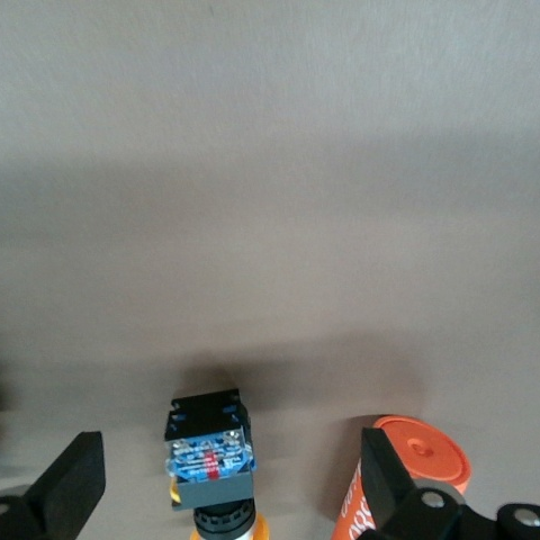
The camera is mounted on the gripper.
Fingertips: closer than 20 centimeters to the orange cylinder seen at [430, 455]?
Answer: yes
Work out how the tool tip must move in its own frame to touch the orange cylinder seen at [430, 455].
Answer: right by 8.8 centimeters, down by 2.4 centimeters, forward by 3.4 centimeters
